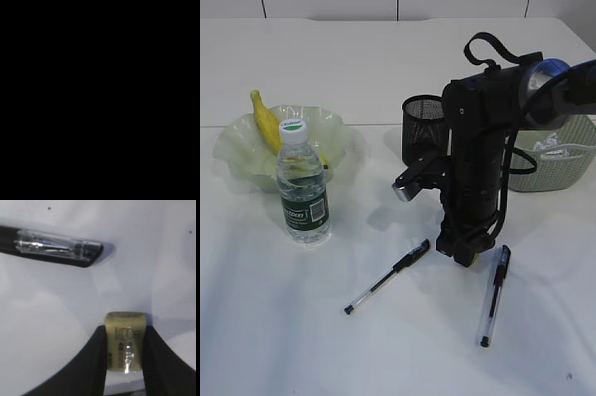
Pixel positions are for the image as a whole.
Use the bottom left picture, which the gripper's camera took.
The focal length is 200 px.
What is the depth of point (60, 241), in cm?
9.2
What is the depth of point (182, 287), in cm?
10.7
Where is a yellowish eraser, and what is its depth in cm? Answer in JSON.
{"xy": [126, 343], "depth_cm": 10.7}
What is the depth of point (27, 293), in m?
0.109
